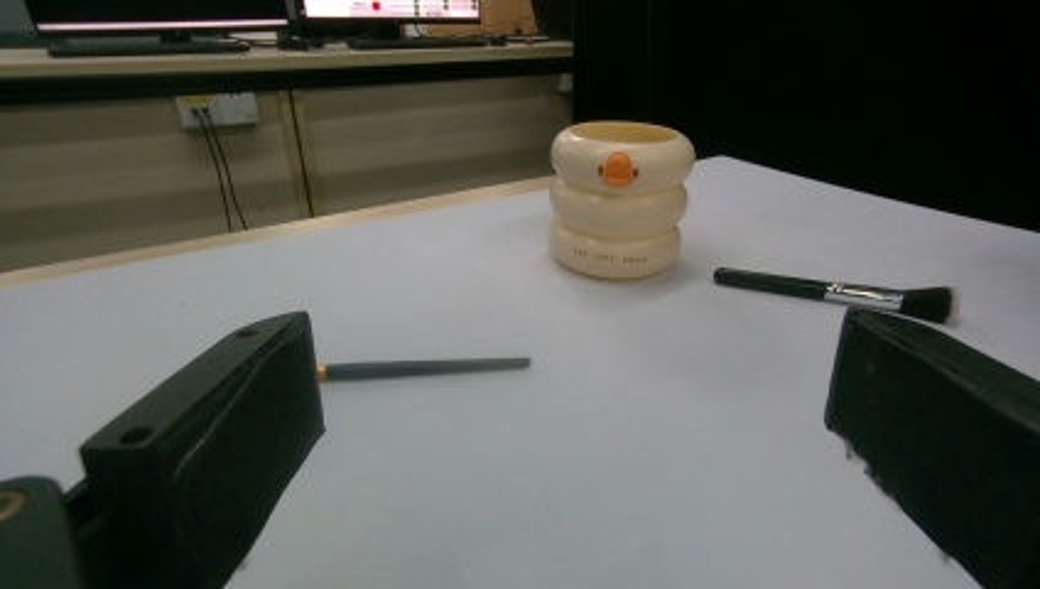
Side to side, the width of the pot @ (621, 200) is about 9.9 cm.
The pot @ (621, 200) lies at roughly 36.3 cm from the camera.
